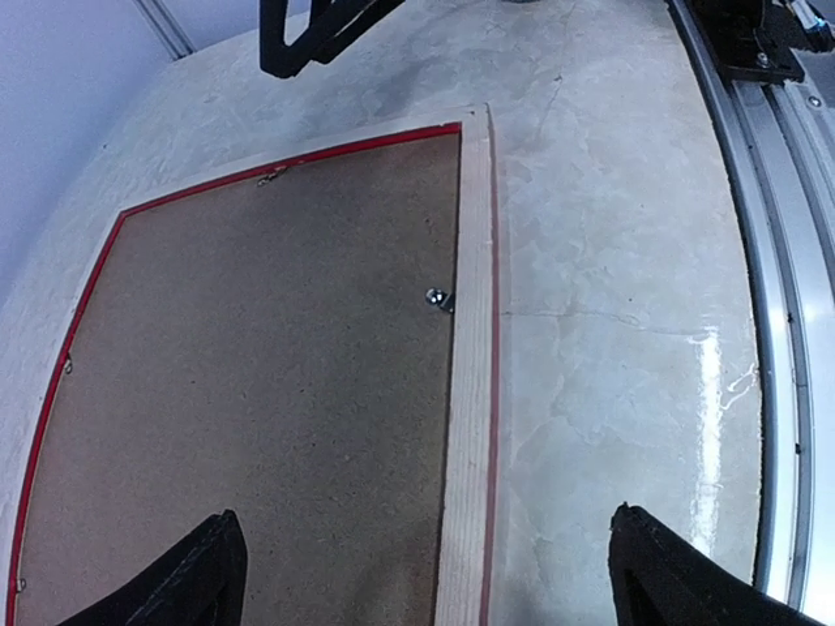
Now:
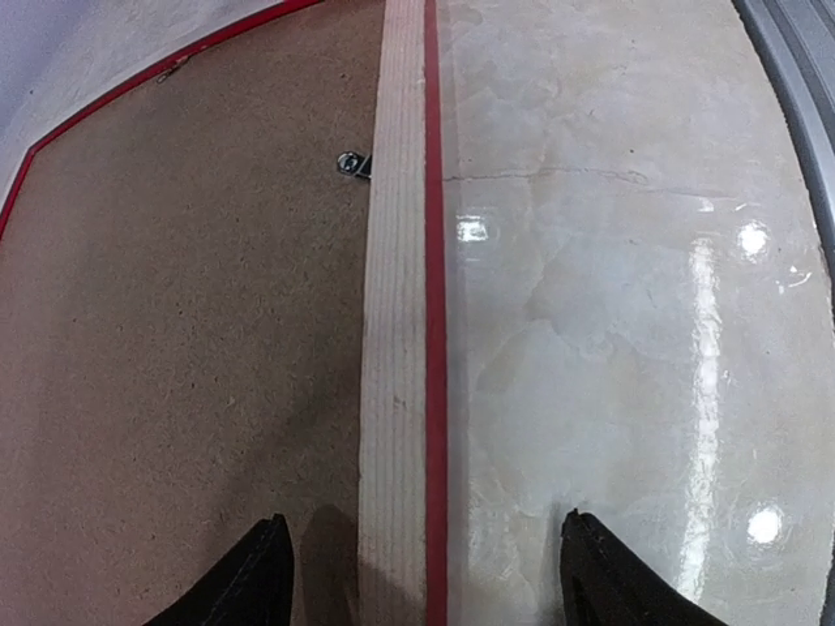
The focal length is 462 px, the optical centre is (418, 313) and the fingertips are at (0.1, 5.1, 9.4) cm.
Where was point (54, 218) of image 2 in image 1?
[159, 287]
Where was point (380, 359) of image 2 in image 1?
[460, 437]
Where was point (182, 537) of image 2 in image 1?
[299, 551]
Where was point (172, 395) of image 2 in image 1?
[295, 450]
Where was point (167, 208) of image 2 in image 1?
[283, 305]
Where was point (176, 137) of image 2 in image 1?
[284, 243]
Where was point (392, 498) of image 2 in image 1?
[465, 520]
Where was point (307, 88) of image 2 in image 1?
[398, 225]
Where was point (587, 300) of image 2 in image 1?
[591, 404]
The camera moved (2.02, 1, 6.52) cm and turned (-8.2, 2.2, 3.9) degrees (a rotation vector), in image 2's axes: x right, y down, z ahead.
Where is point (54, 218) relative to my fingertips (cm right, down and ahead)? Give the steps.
Same point in image 1: (159, 287)
Lens distortion: too large to triangulate
Depth by eye ~ 20.1 cm
Right of the camera ~ -20.7 cm
Down from the camera ~ -5.4 cm
From the fingertips = (right, down, depth) - fingertips = (-20.7, -5.4, 20.1) - (0.1, 5.1, 9.4) = (-20.8, -10.5, 10.7) cm
Between the fingers? no
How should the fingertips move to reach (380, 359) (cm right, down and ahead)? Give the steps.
Same point in image 1: (460, 437)
Lens distortion: small
With the camera's turn undone = (460, 437) rotated by (8.2, -2.2, -3.9) degrees = (447, 366)
Disparity in x = 447 - 380 = 67 px
Pixels from centre = 447 - 418 = 29 px
Depth = (focal length * move right - pixels from centre * move ahead) / disparity = (462 * 2.02 - 29 * 6.52) / 67 = (933.24 - 189.08) / 67 = 744.16 / 67 = 11.1 cm
Right of the camera = (x - centre x) * depth / focal length = (380 - 418) * 11.1 / 462 = -0.9 cm
Down from the camera = (y - centre y) * depth / focal length = (359 - 313) * 11.1 / 462 = 1.1 cm
From the fingertips = (right, down, depth) - fingertips = (-0.9, 1.1, 11.1) - (0.1, 5.1, 9.4) = (-1.0, -4.0, 1.7) cm
Between the fingers? no
